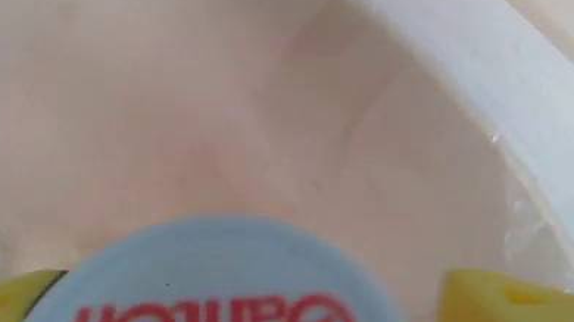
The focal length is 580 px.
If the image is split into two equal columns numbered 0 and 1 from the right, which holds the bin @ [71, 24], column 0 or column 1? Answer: column 1
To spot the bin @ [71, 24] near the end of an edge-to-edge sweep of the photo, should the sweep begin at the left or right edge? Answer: right
